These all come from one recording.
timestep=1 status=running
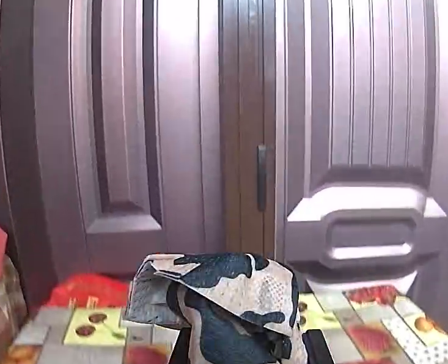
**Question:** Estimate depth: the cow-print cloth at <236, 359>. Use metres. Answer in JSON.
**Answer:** {"value_m": 0.085}

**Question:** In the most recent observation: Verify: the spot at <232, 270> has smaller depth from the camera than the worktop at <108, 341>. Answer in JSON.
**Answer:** {"value": true}

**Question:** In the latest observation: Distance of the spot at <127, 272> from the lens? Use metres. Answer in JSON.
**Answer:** {"value_m": 1.002}

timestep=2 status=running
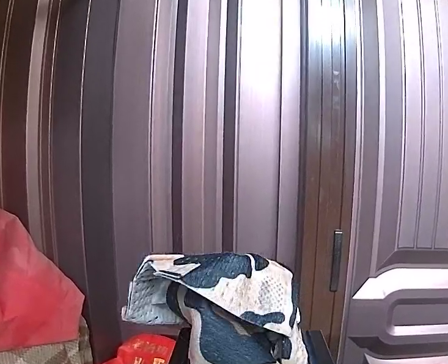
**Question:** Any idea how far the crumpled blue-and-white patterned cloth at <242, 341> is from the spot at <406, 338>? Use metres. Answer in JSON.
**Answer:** {"value_m": 1.091}

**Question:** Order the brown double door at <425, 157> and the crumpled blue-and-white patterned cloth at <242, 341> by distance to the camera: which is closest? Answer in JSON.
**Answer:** {"value": "crumpled blue-and-white patterned cloth"}

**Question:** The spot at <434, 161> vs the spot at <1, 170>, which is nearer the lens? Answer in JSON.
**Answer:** {"value": "spot at <1, 170>"}

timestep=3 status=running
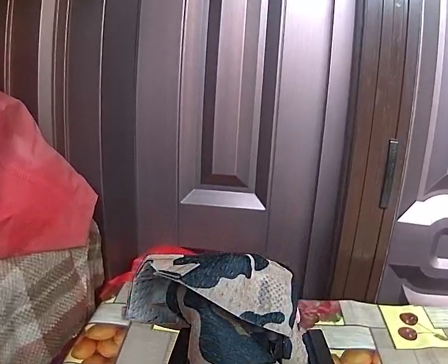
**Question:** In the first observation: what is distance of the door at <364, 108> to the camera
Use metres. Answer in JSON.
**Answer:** {"value_m": 0.953}

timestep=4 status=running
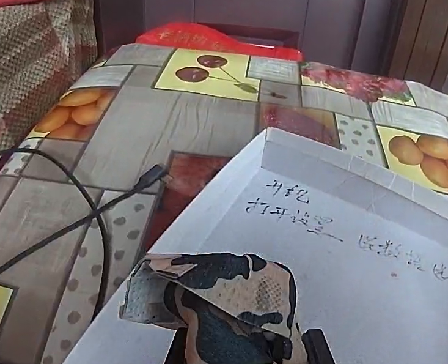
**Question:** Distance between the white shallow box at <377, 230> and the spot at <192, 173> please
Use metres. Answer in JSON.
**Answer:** {"value_m": 0.162}

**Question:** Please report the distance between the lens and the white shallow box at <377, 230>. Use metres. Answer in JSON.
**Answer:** {"value_m": 0.282}

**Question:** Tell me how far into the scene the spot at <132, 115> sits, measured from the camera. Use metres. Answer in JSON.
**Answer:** {"value_m": 0.381}

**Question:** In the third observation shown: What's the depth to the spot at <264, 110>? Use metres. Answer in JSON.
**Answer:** {"value_m": 0.851}

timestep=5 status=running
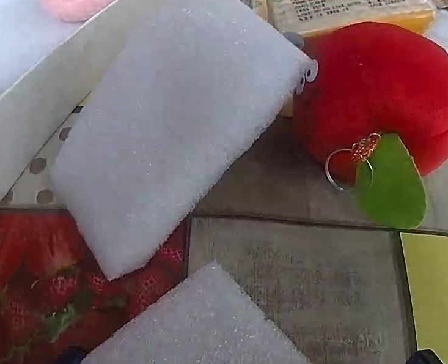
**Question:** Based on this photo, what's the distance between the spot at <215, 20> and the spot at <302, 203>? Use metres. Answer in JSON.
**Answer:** {"value_m": 0.083}

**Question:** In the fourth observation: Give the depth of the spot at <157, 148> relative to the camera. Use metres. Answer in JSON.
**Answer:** {"value_m": 0.348}

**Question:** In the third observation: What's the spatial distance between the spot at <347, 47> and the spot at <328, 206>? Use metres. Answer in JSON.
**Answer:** {"value_m": 0.364}

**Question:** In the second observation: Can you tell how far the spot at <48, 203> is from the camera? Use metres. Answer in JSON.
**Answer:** {"value_m": 0.821}

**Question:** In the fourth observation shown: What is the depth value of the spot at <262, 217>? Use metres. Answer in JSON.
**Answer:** {"value_m": 0.284}

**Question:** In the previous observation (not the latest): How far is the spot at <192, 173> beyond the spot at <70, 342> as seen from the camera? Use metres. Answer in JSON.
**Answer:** {"value_m": 0.119}

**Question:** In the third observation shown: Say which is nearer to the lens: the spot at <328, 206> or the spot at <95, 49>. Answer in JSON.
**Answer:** {"value": "spot at <95, 49>"}

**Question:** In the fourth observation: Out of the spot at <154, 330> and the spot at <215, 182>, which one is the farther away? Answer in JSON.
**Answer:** {"value": "spot at <215, 182>"}

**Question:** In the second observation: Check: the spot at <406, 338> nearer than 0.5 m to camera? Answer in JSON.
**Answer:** {"value": false}

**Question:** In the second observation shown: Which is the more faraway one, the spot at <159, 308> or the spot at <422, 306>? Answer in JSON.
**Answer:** {"value": "spot at <422, 306>"}

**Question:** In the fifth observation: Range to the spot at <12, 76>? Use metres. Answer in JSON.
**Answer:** {"value_m": 0.182}

